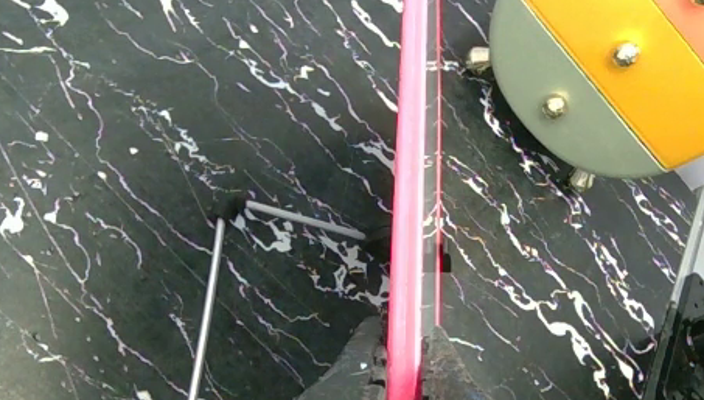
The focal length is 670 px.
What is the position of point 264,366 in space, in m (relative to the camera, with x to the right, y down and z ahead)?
(-0.049, 0.096, 0.385)

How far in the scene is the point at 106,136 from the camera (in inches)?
15.97

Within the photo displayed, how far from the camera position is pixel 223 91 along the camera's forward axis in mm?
471

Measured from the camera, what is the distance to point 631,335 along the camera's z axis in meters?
0.600

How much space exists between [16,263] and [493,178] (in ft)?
1.277

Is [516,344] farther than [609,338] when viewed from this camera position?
No

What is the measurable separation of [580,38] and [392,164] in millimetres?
197

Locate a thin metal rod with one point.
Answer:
(205, 324)

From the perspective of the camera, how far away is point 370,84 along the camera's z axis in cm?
56.2

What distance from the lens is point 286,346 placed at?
0.399 metres

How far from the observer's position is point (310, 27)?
55.4 cm

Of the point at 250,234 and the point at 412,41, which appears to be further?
the point at 250,234

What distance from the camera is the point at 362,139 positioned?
52.5cm

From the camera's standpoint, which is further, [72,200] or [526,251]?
[526,251]

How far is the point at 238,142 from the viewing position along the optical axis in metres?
0.456

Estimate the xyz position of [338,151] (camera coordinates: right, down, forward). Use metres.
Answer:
(-0.009, -0.035, 0.503)

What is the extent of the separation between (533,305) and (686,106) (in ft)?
0.693

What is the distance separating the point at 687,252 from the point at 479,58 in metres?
0.338
